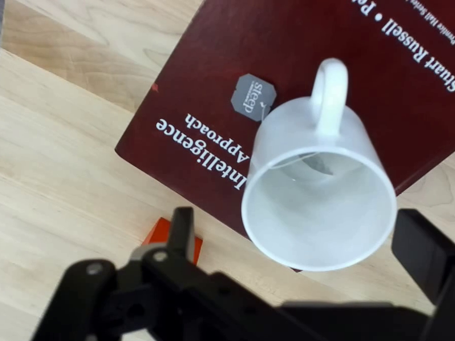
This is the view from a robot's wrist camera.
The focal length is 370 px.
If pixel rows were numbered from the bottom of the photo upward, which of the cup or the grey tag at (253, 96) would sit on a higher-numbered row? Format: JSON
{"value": "the grey tag"}
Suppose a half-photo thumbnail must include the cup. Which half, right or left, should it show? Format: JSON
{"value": "right"}
